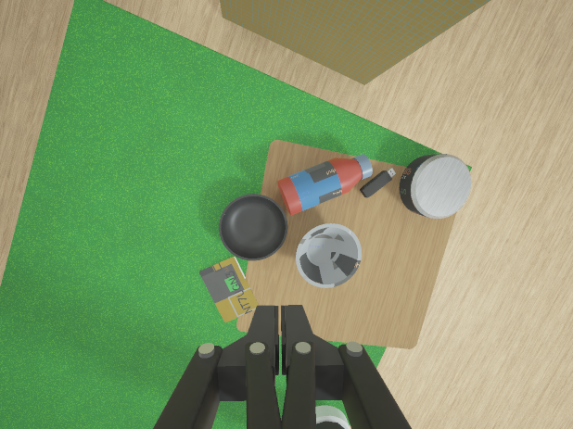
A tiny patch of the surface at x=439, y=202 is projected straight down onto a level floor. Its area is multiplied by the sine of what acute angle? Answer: About 90 deg
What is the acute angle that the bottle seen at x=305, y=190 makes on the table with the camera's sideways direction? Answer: About 21 deg
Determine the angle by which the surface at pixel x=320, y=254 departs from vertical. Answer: About 90 deg
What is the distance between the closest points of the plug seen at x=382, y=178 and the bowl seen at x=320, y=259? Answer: About 5.7 cm
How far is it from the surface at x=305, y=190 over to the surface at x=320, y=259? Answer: About 11.3 cm
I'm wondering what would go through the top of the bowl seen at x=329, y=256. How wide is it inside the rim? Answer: About 7.7 cm
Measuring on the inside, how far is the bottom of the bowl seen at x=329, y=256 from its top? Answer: About 3.0 cm
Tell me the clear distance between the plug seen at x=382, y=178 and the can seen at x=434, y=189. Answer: About 1.1 cm
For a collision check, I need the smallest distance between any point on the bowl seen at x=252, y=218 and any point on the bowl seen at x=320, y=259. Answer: About 2.0 cm
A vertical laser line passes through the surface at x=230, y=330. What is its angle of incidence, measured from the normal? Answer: About 0 deg
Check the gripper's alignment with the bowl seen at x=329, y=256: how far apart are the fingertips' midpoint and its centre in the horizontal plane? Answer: About 10.4 cm
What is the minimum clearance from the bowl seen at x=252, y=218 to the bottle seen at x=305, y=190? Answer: About 0.6 cm
